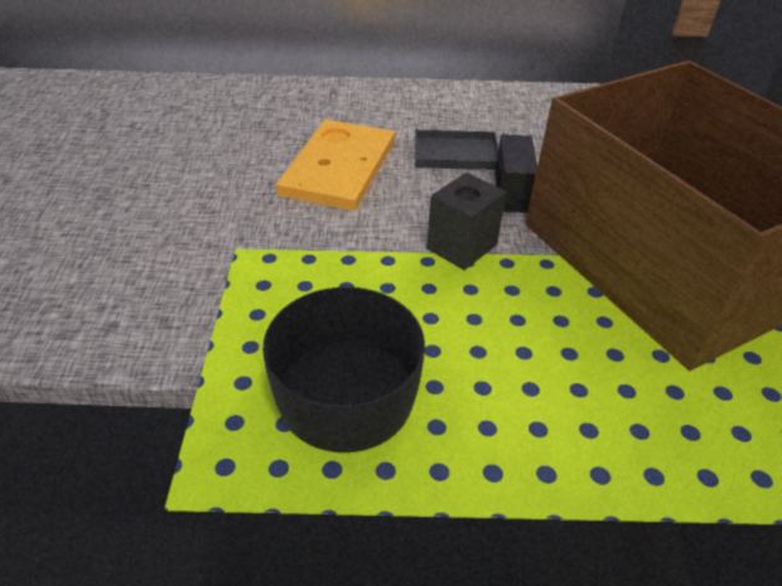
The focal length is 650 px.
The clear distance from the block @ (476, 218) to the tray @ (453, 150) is 12 centimeters.
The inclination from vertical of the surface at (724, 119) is 0°.
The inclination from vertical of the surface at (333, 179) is 90°.
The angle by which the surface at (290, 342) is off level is 84°.
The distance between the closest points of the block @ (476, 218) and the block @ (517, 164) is 5 centimeters.
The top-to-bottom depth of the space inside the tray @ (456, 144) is 1 centimeter.
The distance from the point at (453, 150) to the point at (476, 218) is 24 centimeters.
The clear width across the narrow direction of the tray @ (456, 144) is 7 centimeters.
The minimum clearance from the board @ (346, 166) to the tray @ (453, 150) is 3 centimeters.
